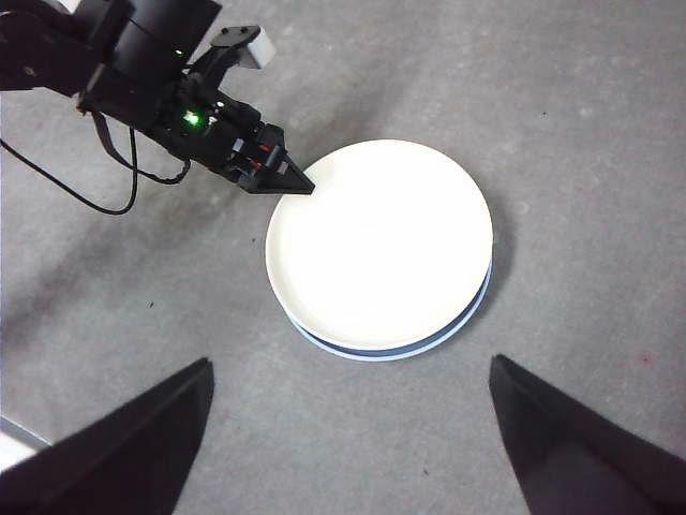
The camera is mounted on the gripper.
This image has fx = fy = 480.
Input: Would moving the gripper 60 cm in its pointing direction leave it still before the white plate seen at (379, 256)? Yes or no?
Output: No.
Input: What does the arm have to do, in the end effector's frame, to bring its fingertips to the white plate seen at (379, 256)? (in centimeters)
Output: Using the gripper's own axes, the move from the fingertips to the white plate seen at (379, 256) is 2.6 cm right, 8.9 cm down and 30.9 cm forward.
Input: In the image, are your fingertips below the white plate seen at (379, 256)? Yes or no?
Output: Yes.
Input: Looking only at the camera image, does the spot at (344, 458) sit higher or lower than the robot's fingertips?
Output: In the camera image, the spot at (344, 458) appears lower than the robot's fingertips.
